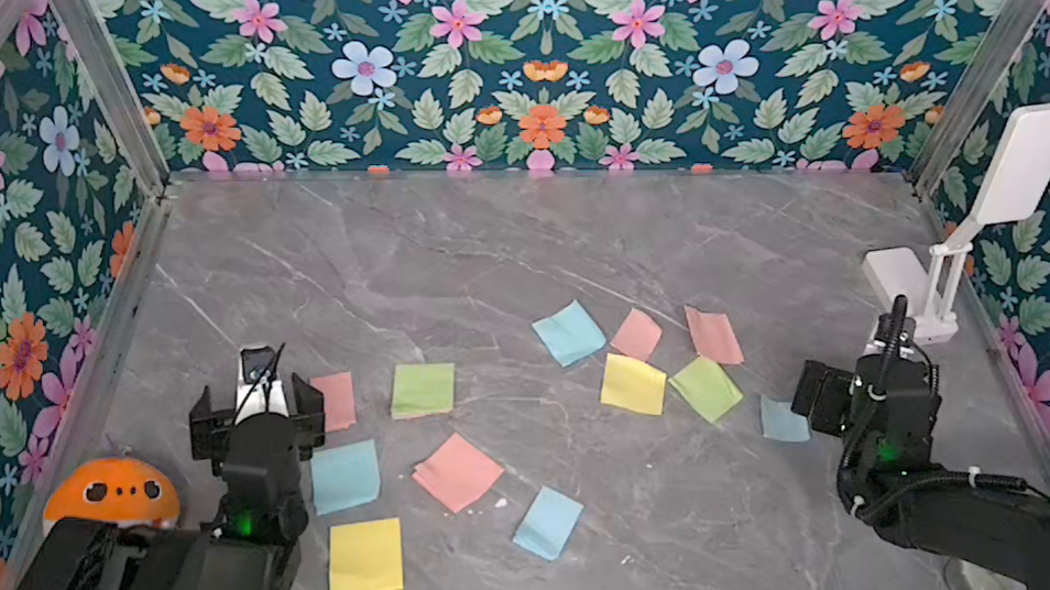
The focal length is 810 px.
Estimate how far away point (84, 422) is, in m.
1.022
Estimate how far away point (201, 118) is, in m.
1.183
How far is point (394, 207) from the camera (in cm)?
118.7
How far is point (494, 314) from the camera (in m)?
1.070
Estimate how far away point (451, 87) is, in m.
1.146
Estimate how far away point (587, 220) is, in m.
1.179
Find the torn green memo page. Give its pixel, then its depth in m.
(703, 382), 1.006 m
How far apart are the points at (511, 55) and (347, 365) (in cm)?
47.2
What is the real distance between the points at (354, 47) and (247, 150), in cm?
26.3
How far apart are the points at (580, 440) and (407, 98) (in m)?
0.541
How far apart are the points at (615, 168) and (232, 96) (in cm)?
57.9
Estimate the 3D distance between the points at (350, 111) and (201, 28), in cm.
22.9
